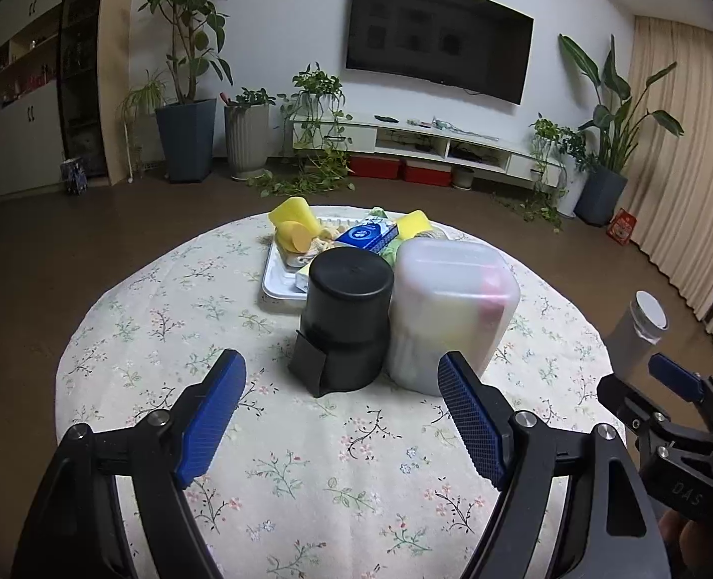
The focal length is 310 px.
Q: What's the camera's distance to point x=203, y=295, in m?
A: 0.354m
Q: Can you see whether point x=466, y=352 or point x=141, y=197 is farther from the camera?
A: point x=141, y=197
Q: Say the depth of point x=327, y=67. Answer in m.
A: 1.655m
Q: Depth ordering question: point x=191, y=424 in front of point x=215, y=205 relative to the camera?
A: yes
